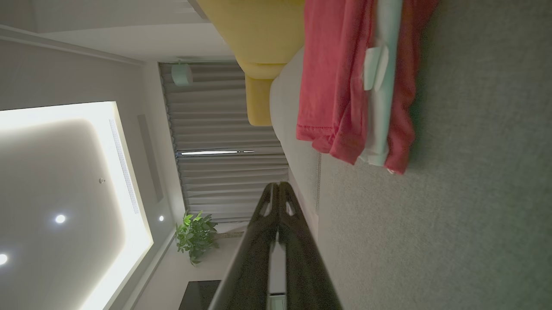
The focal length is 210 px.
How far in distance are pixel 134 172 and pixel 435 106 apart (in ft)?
12.131

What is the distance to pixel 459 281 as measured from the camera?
11.9 cm

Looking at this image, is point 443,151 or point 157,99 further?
point 157,99

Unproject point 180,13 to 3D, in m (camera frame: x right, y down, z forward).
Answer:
(-0.691, -1.138, 1.483)

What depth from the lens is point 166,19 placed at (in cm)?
149.3

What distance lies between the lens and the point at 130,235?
3094 mm

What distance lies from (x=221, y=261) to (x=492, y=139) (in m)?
3.658

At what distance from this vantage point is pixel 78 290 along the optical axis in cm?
220.0

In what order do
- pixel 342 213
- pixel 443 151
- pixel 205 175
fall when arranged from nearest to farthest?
pixel 443 151
pixel 342 213
pixel 205 175

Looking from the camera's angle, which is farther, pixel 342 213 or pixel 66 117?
pixel 66 117

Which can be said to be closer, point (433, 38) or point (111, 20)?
point (433, 38)

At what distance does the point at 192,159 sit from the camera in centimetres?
383.2

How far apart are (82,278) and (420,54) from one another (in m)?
3.355

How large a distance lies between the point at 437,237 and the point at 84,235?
3.246 m

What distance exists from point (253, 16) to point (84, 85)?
8.700ft

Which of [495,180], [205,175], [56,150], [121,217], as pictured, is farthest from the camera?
[205,175]

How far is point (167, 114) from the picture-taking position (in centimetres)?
351.9

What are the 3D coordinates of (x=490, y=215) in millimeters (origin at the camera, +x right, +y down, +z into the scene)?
(107, 22, 102)

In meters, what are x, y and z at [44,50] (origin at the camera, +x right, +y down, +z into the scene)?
(-2.032, -1.069, 1.720)

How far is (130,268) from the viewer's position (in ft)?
9.574

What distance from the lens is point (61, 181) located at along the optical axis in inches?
82.23

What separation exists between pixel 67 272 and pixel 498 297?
3170 millimetres

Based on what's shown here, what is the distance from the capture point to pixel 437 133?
13.1cm
